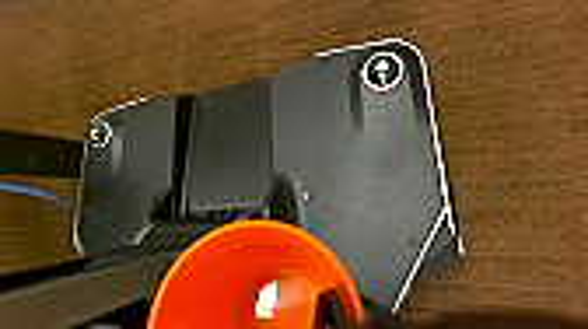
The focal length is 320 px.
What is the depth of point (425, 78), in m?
0.423
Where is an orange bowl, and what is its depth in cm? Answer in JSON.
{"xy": [250, 274], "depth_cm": 16.9}
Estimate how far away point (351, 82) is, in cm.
45.3
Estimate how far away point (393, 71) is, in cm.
43.0
